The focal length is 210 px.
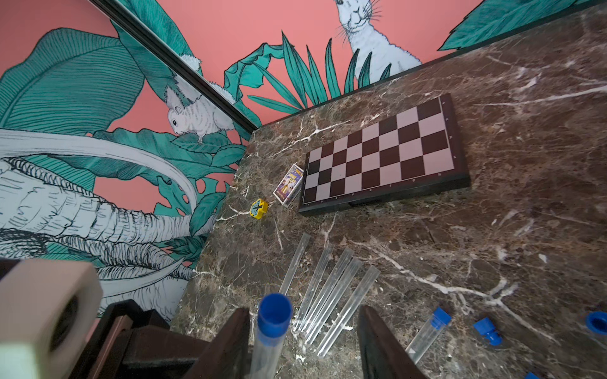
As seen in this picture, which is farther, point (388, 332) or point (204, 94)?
point (204, 94)

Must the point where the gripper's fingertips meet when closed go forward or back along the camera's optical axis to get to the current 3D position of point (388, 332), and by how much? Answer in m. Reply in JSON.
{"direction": "back", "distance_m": 0.021}

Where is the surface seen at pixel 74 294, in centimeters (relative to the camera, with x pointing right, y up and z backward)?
(-9.0, -3.7, -8.4)

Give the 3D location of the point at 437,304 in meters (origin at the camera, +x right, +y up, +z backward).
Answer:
(0.164, -0.123, -0.254)

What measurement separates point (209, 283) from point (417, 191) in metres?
0.553

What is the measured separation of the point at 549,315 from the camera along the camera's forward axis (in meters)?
0.198

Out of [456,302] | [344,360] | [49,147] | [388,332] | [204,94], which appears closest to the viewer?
[388,332]

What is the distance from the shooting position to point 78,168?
527 mm

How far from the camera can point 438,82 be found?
0.380 meters

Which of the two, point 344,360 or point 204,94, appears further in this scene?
point 204,94

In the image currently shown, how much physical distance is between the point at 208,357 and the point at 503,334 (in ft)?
0.936

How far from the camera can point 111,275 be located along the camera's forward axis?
22.50 inches

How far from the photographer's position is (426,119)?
333 millimetres

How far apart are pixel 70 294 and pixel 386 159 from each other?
36.4 cm

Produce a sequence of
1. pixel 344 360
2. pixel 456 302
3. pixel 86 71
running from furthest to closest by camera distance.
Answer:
pixel 86 71 > pixel 344 360 > pixel 456 302

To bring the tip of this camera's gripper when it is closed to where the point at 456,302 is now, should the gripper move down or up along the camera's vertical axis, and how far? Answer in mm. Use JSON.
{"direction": "down", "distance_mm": 64}

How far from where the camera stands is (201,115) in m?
0.741

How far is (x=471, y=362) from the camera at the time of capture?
0.711ft

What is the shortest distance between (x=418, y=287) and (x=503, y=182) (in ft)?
0.529

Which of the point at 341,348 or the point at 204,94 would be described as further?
the point at 204,94

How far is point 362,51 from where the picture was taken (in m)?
0.471

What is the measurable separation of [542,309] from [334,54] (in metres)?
0.526

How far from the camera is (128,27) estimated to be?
58.7 cm

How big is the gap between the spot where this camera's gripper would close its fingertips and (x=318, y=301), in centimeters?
28.2

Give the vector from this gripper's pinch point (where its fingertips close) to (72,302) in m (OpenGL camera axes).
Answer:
(-0.092, 0.011, 0.011)

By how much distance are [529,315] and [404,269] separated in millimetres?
119

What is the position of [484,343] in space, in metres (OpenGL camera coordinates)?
(0.189, -0.142, -0.217)
